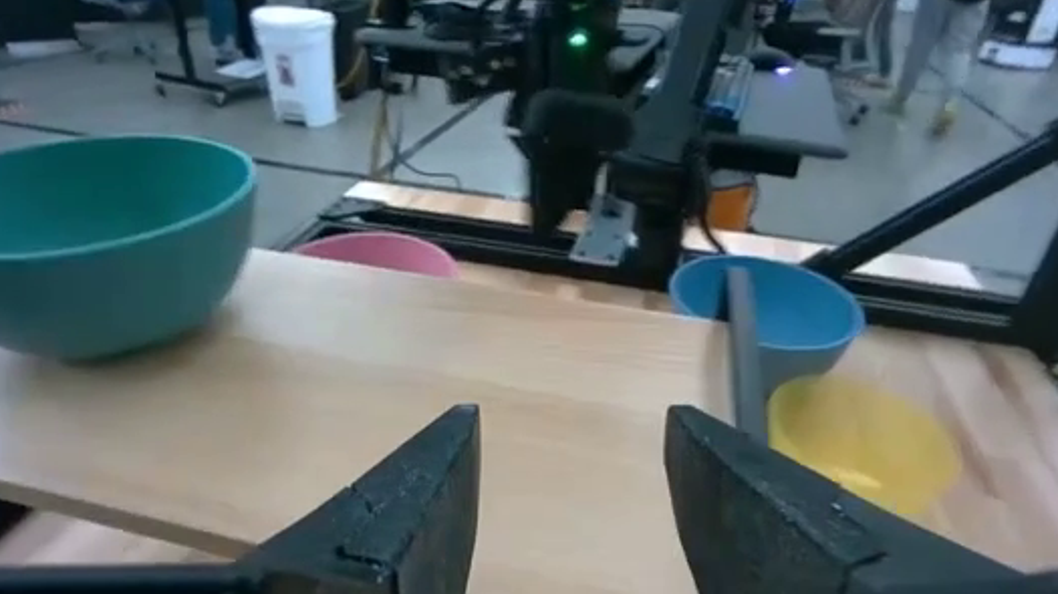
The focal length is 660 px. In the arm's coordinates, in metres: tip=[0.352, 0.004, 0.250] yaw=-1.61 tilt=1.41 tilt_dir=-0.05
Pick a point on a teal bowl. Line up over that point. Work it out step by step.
Teal bowl: pixel (7, 214)
Spot straight below the gripper: below the picture
Error right in the picture ≈ -0.261 m
Error up in the picture ≈ 0.217 m
Picture right, in the arm's axes = (cos(yaw), sin(yaw)) = (cos(-1.61), sin(-1.61)) = (-0.039, -0.999)
Picture up, in the arm's axes = (-sin(yaw), cos(yaw)) = (0.999, -0.039)
Move = error right × picture right + error up × picture up = -0.261 × (-0.039, -0.999) + 0.217 × (0.999, -0.039) = (0.227, 0.252) m
Target = tip + move = (0.352, 0.004) + (0.227, 0.252) = (0.579, 0.256) m
Length of the move = √(0.227² + 0.252²) = 0.339 m
Lined up to begin with (within 0.02 m)? 0.339 ≥ 0.02, so no
